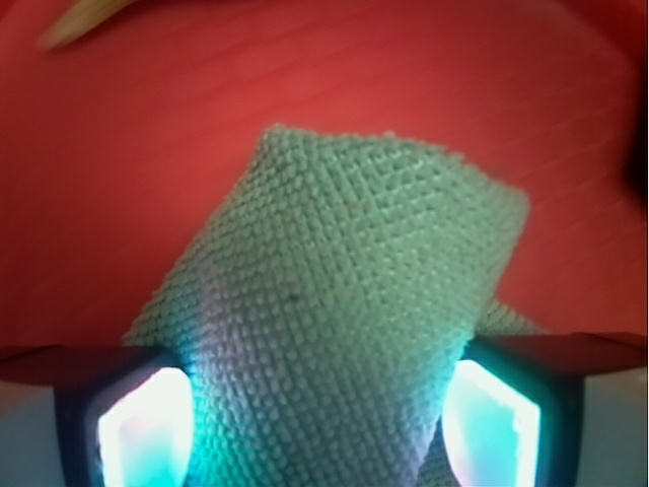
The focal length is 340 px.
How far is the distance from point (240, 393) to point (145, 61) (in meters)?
0.076

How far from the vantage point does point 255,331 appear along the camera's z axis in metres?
0.068

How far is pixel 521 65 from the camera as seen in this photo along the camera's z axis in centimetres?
8.5

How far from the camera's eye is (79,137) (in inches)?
2.77

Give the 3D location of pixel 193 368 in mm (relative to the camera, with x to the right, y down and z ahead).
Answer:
(-24, 25, 69)

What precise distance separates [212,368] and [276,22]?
8.0 cm

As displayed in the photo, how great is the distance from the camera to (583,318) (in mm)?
82

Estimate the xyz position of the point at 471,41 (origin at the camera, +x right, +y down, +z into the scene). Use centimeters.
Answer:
(4.3, -5.4, 8.3)

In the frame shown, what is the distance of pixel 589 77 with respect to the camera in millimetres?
88

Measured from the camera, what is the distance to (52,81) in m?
0.070

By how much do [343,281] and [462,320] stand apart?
0.092 feet

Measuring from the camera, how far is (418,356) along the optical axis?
6.9 cm

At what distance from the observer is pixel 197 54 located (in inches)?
2.93

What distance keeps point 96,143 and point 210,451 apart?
7.1 centimetres

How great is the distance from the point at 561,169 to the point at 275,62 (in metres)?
0.078

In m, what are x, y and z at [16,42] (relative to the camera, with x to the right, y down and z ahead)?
(-0.070, -0.049, 0.070)

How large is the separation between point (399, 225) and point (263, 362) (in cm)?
4.0

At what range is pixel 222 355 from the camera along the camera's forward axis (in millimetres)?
68
